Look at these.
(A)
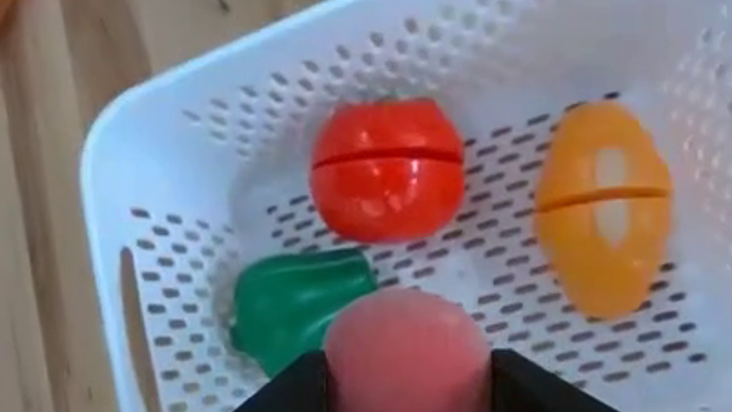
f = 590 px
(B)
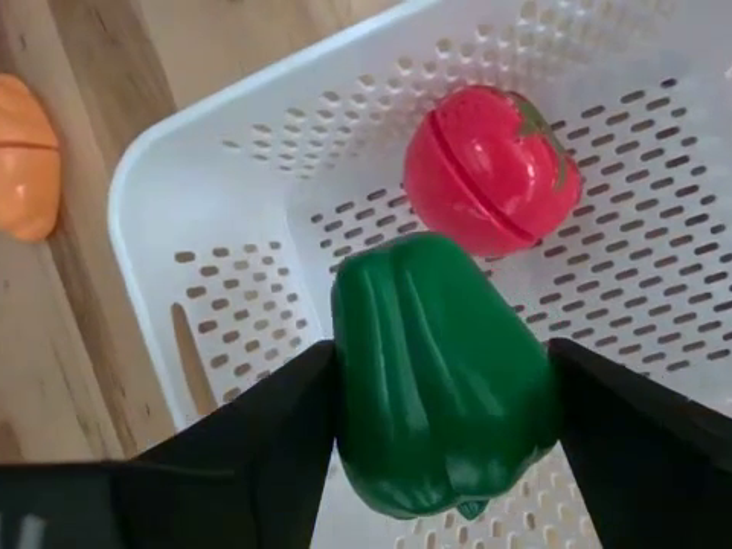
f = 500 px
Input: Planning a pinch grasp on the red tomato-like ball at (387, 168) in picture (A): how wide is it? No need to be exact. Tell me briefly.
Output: Close to 52 mm.
